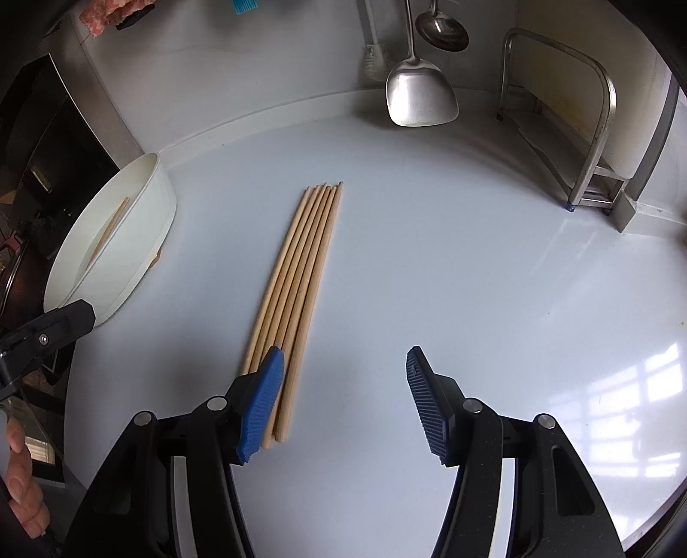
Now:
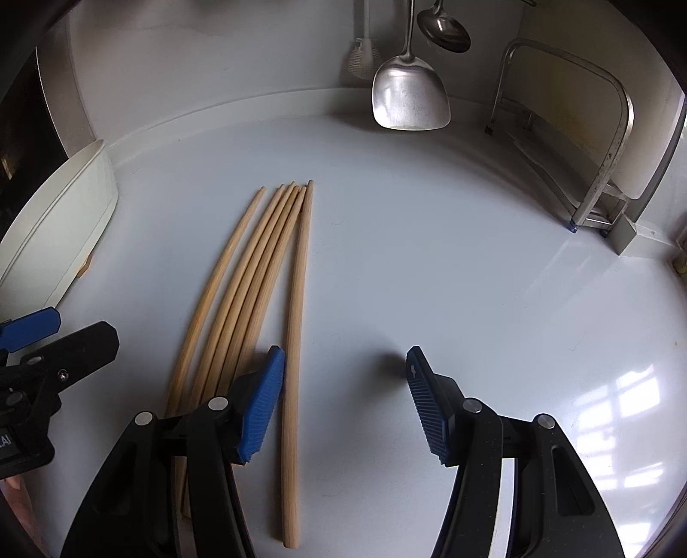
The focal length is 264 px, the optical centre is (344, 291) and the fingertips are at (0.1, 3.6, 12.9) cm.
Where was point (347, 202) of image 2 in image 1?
[369, 198]
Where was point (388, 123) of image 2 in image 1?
[403, 122]
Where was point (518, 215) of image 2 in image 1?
[517, 200]
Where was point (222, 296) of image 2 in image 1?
[271, 294]
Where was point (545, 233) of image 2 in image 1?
[545, 217]
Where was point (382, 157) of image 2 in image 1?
[398, 154]
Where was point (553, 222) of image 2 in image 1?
[554, 205]
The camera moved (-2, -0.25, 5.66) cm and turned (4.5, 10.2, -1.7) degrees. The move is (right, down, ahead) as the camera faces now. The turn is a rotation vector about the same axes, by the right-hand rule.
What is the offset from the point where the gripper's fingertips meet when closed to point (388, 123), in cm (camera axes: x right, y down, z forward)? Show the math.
Same point in image 1: (403, 122)
Lens distortion: too large to triangulate
Estimated depth ≈ 25.0 cm
Right of the camera ≈ 5.0 cm
Down from the camera ≈ -18.8 cm
From the fingertips = (right, down, depth) - fingertips = (5.0, -18.8, 25.0) - (0.1, 3.6, 12.9) = (4.9, -22.4, 12.1) cm
If I closed now, would that point be between the fingertips? no
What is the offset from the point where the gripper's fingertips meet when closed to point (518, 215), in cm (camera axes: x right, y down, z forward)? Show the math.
Same point in image 1: (517, 200)
Lens distortion: large, but it has little effect on this depth
Corrected for the turn = (517, 200) rotated by (-4.5, -10.2, 1.7) degrees = (455, 234)
Shift in x = 455 - 518 = -63 px
Pixels from centre = 455 - 344 = 111 px
Depth = (focal length × move right - pixels from centre × move ahead) / shift = (264 × (-2) - 111 × 5.66) / (-63) = (-528 - 628.26) / (-63) = -1156.26 / (-63) = 18.4 cm
Right of the camera ≈ 14.9 cm
Down from the camera ≈ -6.5 cm
From the fingertips = (right, down, depth) - fingertips = (14.9, -6.5, 18.4) - (0.1, 3.6, 12.9) = (14.8, -10.1, 5.5) cm
If I closed now, would that point be between the fingertips? no
